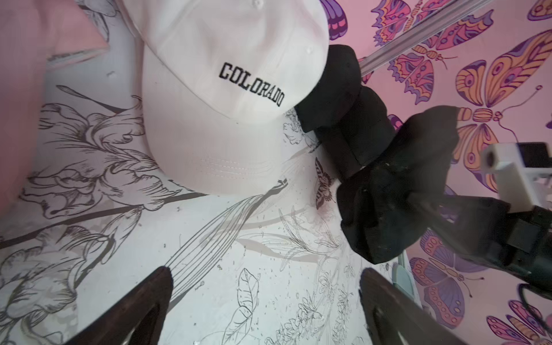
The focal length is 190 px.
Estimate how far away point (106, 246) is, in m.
0.14
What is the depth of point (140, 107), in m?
0.18
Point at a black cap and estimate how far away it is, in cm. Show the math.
Position in the image: (323, 108)
Opposite edges: (309, 131), (354, 52)
Size in pixels = √((354 - 309)² + (131 - 52)²) = 91 px
Real size ≈ 15.9 cm
Depth = focal length · real size / size in pixels = 190 · 15.9 / 91 = 33.2 cm
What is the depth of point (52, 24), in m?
0.13
